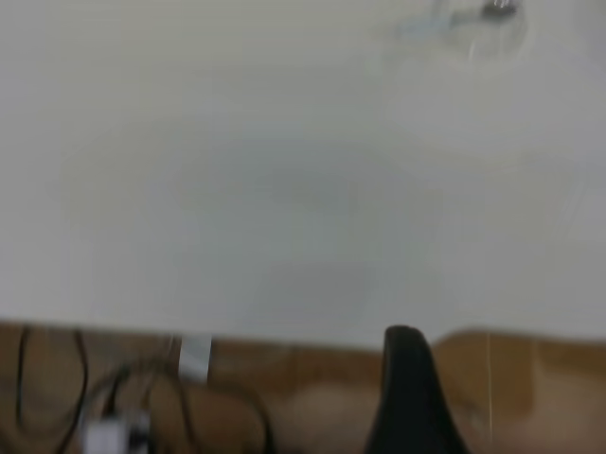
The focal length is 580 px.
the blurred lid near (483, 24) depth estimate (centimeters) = 54.7
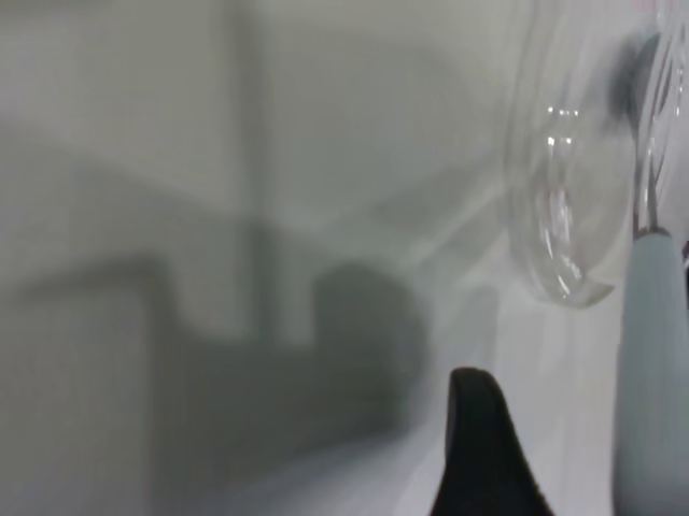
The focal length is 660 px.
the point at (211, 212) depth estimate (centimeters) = 9.2
